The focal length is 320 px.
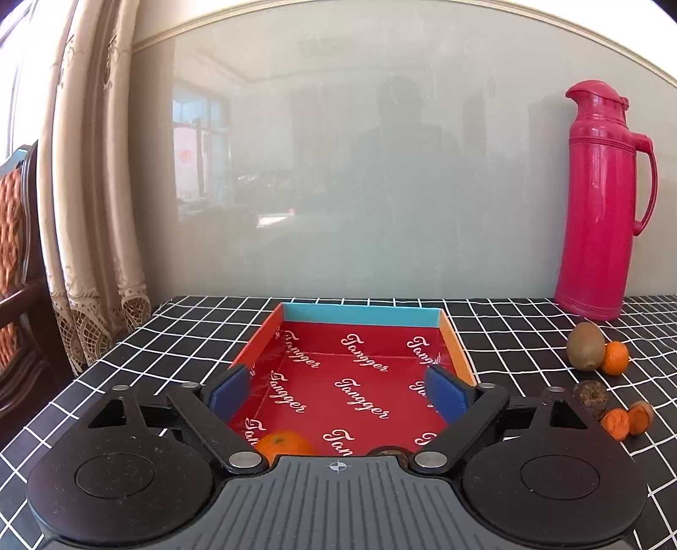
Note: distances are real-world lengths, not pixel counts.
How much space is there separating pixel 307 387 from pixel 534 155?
498 mm

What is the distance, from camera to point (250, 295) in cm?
55.8

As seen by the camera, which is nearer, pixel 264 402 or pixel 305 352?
pixel 264 402

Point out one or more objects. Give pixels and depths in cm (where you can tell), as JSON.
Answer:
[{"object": "red-lined box", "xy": [359, 315], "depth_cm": 31.8}, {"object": "kiwi", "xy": [585, 346], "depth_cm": 25.5}, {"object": "curtain", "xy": [92, 211], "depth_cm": 43.3}, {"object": "chair", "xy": [16, 271]}, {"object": "orange", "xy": [282, 443], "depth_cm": 16.4}, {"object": "dark fruit", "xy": [387, 451]}]

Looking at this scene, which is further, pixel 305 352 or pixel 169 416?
pixel 305 352

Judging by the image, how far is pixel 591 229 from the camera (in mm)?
357

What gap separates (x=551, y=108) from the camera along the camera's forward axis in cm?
38.4

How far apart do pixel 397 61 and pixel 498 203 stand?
0.932 feet

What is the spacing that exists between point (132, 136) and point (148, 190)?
0.13 metres

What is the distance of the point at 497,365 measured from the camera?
0.30 meters

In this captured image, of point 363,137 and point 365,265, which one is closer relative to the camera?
point 363,137

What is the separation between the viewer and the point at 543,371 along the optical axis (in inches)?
10.96

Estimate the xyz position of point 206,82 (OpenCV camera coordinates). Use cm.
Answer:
(-23.7, -37.5, 43.9)

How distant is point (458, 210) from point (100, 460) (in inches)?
20.34

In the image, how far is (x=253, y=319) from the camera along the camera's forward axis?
42.6cm

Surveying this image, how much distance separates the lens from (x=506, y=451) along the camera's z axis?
0.191ft

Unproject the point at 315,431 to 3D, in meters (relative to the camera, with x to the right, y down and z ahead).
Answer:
(-0.018, 0.106, 0.224)

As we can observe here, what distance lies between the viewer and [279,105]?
0.45 meters
